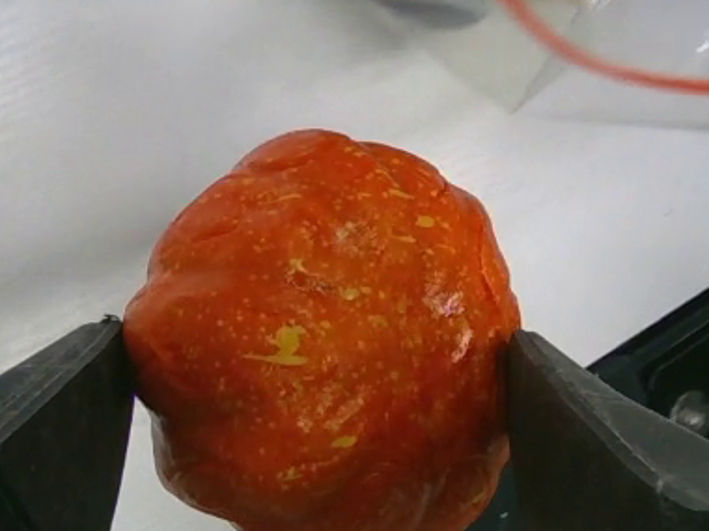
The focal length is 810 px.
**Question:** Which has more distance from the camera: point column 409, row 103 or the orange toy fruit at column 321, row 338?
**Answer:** point column 409, row 103

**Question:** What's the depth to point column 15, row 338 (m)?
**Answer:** 0.291 metres

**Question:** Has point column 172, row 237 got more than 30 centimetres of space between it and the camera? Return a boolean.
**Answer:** false

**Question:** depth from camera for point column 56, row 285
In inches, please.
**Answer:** 11.6 inches

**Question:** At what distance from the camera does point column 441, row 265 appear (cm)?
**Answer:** 13.4 centimetres

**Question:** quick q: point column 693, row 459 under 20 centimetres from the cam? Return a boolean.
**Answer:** true

